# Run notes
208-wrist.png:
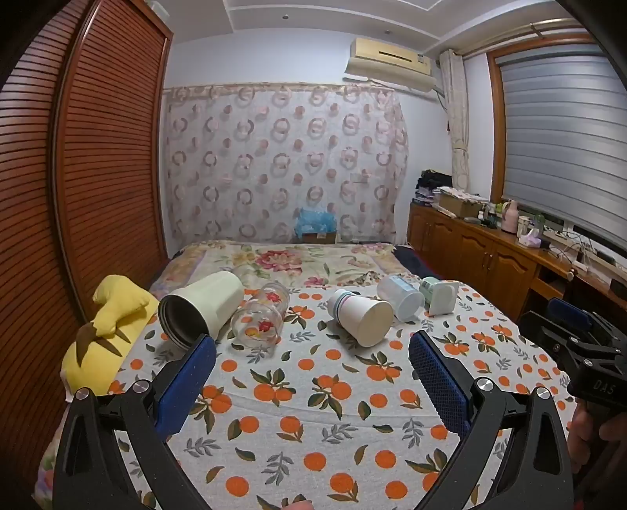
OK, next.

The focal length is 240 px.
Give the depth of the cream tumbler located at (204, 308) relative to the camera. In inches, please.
10.9 inches
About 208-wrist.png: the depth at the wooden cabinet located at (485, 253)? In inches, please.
52.0 inches
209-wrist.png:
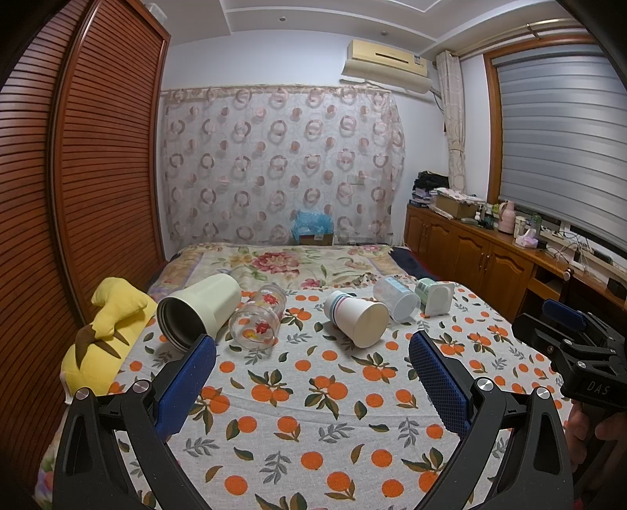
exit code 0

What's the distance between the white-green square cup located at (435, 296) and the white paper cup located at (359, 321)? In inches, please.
7.5 inches
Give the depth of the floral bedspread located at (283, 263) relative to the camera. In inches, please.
52.6 inches
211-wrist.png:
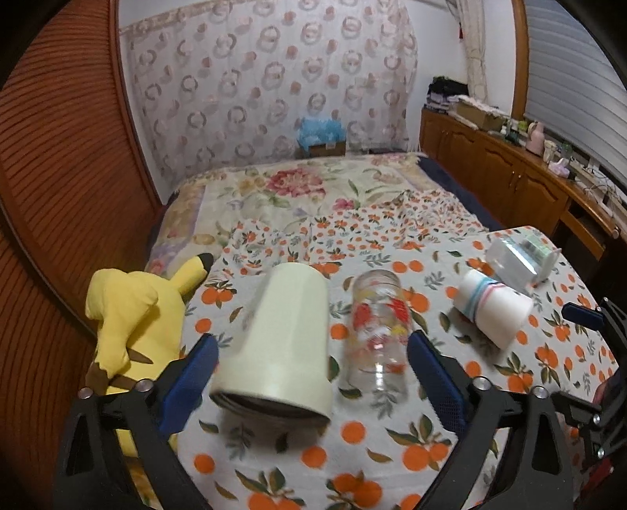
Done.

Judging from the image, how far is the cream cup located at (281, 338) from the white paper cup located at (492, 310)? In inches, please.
8.2 inches
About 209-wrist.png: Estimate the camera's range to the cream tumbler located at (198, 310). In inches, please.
10.8 inches
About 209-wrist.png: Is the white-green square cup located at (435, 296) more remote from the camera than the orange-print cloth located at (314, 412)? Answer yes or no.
Yes
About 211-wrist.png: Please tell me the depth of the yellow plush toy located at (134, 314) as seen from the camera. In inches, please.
13.1 inches
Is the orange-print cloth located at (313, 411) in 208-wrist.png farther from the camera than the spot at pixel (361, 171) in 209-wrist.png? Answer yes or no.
No
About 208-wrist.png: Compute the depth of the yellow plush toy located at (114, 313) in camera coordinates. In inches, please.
16.4 inches
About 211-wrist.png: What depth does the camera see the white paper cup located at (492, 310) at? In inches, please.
7.6 inches
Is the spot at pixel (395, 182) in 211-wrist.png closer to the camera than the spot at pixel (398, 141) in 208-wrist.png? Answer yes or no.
Yes
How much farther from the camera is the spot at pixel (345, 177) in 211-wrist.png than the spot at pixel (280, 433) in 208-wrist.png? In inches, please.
35.6 inches
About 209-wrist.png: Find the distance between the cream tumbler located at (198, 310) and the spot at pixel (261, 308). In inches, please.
3.4 inches
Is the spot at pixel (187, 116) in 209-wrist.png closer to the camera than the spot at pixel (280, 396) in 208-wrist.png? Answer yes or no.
No
